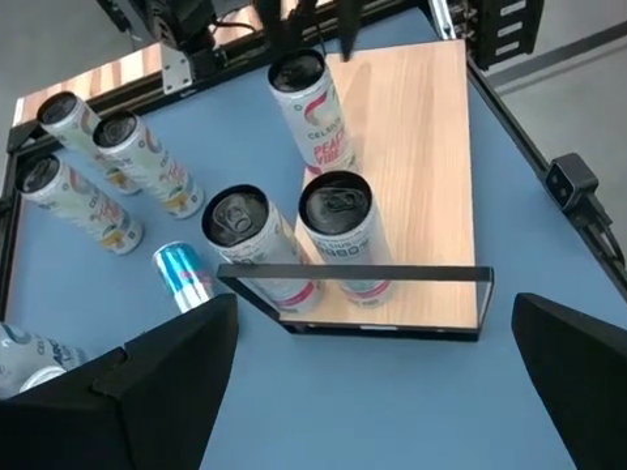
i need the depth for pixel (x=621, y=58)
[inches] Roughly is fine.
63 inches
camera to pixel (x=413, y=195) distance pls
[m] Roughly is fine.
0.46 meters
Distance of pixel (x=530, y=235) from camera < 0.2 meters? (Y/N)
N
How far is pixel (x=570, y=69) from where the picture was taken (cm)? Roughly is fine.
164 centimeters
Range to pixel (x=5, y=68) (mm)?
2393 millimeters
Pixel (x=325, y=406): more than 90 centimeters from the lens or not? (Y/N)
N
